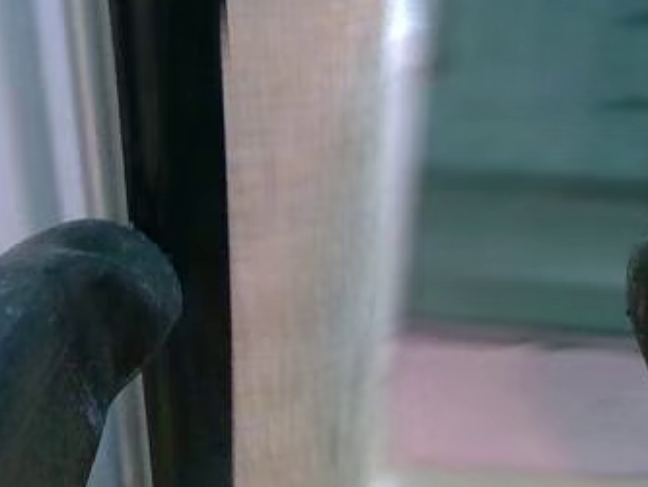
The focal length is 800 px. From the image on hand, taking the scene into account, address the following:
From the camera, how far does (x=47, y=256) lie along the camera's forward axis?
84mm

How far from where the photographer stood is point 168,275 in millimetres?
93

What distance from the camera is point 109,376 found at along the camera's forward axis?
0.076 meters

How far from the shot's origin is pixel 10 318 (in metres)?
0.076

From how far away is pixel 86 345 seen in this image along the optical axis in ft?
0.258

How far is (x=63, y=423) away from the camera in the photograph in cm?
7.0

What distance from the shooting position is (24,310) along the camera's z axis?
0.078 m
